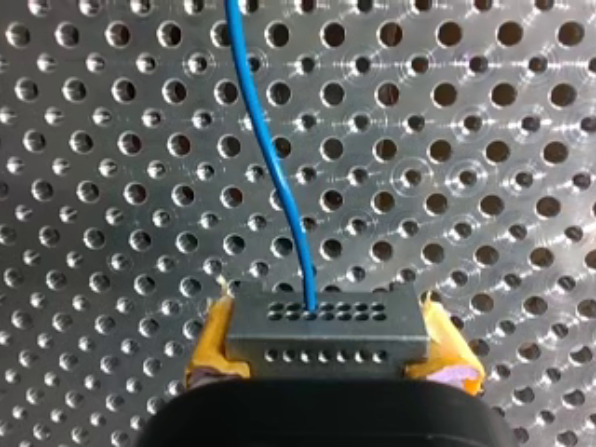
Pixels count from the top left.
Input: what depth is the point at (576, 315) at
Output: Around 216 millimeters.
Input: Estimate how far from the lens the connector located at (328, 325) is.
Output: Around 114 millimeters.
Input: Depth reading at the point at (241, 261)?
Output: Around 232 millimeters.
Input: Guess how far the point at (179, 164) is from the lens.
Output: Around 224 millimeters.
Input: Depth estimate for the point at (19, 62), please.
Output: Around 223 millimeters.
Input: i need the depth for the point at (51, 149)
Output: Around 232 millimeters.
